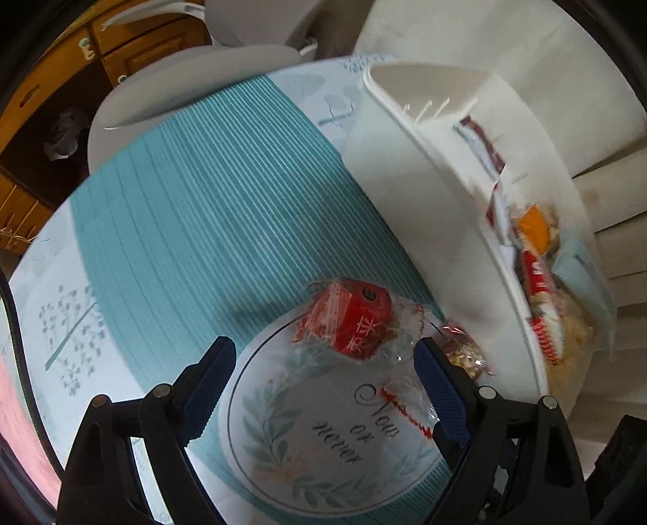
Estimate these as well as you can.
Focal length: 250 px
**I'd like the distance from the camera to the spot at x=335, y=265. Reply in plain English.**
Roughly 173 millimeters.

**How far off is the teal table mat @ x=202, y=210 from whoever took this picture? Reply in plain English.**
Maybe 158 millimeters.

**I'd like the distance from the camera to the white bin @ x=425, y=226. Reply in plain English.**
The depth is 146 millimeters.

